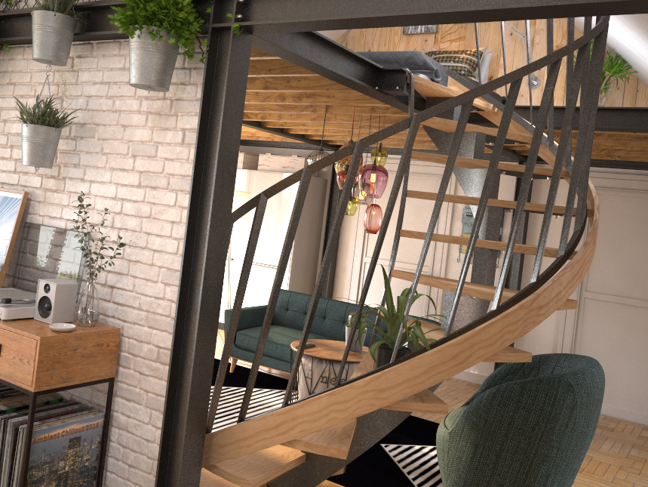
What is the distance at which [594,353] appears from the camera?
257 inches

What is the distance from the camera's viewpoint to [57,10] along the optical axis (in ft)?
10.5

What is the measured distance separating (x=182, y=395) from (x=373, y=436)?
95 centimetres

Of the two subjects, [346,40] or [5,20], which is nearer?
[5,20]

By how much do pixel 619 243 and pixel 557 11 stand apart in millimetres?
4832

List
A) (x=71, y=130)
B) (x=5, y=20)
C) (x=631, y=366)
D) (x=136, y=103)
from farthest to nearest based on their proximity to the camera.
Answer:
(x=631, y=366)
(x=5, y=20)
(x=71, y=130)
(x=136, y=103)

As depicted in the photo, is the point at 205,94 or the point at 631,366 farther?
the point at 631,366

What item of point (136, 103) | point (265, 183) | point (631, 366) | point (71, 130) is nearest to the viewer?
point (136, 103)

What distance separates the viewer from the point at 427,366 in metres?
2.76

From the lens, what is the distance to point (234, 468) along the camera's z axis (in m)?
3.06

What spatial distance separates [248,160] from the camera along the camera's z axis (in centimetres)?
824

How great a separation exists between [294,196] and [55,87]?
4.36 metres

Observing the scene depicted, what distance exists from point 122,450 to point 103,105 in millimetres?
1671

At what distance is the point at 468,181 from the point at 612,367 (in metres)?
3.37

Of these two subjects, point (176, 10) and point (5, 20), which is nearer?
point (176, 10)

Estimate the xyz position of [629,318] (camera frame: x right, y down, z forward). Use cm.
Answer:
(288, 70, 637)

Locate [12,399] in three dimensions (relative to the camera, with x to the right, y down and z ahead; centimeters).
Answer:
(-149, 74, 323)

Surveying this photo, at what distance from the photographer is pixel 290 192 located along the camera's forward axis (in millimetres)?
7773

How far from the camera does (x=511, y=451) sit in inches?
142

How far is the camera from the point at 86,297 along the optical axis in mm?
3084

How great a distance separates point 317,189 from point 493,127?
348cm

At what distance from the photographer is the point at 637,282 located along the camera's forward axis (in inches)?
249

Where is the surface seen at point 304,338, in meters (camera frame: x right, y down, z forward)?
(-0.08, 0.40, 2.88)
